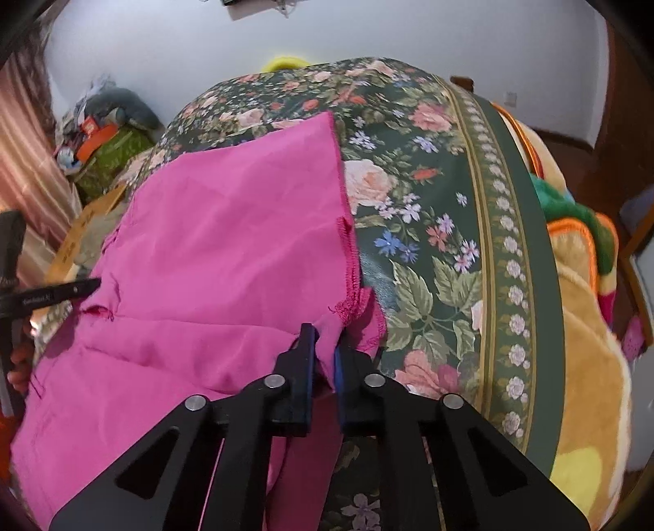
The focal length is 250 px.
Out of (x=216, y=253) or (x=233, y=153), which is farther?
(x=233, y=153)

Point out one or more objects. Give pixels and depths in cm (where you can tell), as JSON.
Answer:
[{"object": "pink pants", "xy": [229, 245], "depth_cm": 17.3}, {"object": "plush orange blanket", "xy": [585, 327]}, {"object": "floral bedspread", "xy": [449, 195], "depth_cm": 16.0}]

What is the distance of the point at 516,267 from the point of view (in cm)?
12.4

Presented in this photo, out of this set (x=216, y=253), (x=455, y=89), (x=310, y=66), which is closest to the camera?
(x=216, y=253)

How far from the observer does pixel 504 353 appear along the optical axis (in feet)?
0.34

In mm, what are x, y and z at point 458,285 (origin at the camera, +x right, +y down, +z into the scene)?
(80, 9, 130)

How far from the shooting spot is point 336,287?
0.451 feet

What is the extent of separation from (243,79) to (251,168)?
520 mm

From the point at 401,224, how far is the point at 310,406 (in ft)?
0.40

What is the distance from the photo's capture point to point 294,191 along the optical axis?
0.593ft

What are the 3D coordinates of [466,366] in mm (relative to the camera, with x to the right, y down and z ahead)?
(74, 49, 106)

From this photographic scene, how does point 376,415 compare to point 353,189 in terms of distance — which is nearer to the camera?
point 376,415

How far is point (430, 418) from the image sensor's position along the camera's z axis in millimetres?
62

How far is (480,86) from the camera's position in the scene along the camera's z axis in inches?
35.69

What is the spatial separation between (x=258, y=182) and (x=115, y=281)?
158mm

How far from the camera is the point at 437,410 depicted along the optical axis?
2.50 inches

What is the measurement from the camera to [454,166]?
0.18 meters

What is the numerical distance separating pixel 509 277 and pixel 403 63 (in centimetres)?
41.3
